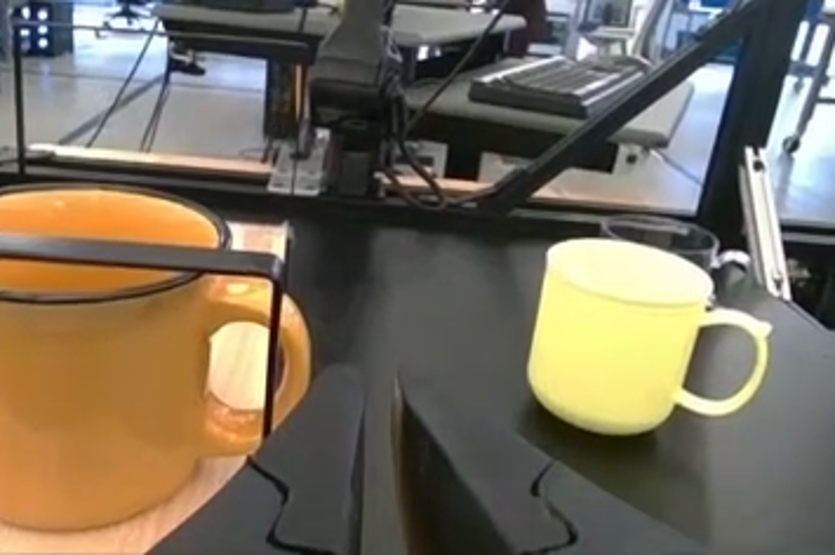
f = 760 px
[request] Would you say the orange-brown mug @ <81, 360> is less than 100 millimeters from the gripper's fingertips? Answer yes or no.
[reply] no
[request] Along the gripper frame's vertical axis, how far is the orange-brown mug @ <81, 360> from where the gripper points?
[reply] 53 millimeters down
